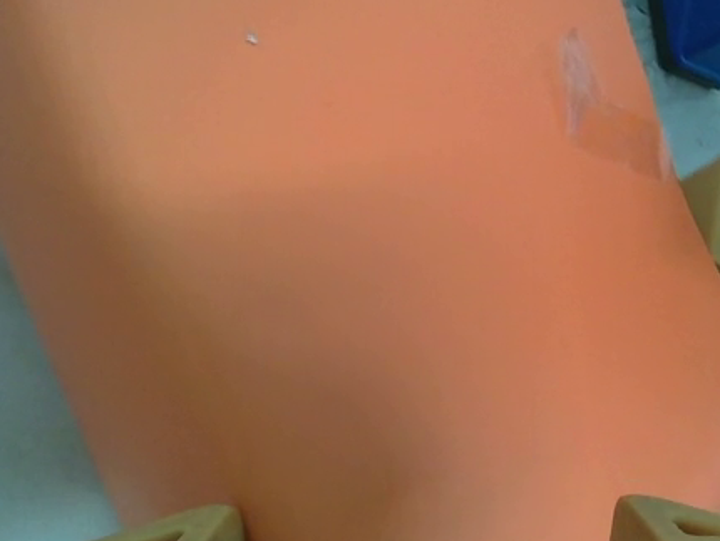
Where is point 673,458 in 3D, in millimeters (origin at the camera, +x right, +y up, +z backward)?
(70, -42, -139)

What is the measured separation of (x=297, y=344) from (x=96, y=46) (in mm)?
48

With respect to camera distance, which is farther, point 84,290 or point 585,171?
point 585,171

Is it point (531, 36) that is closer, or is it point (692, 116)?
point (531, 36)

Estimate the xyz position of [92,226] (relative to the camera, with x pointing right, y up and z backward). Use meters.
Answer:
(-0.036, 0.006, -0.093)

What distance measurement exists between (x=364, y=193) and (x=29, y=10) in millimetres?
52

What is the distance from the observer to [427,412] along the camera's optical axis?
10.6cm

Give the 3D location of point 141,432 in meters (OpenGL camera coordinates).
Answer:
(-0.034, -0.026, -0.106)

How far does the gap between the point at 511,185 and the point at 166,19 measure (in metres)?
0.067

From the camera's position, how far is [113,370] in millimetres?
105

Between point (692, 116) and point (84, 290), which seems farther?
point (692, 116)

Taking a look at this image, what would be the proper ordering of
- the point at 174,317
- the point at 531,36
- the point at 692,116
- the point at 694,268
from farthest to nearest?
the point at 692,116 > the point at 694,268 > the point at 531,36 > the point at 174,317

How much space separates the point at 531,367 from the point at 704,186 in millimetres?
101

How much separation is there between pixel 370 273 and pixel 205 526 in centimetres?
4.4

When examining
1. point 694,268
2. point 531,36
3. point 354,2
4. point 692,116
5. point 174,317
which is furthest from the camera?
point 692,116

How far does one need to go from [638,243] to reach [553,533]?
2.76 inches

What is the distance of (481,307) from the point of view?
0.116 meters

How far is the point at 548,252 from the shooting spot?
0.129 meters

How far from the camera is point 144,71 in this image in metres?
0.092

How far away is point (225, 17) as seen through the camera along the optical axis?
3.93 inches

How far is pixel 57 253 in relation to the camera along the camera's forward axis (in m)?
0.106

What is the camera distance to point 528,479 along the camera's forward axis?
0.115 m

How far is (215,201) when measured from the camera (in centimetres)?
9.3
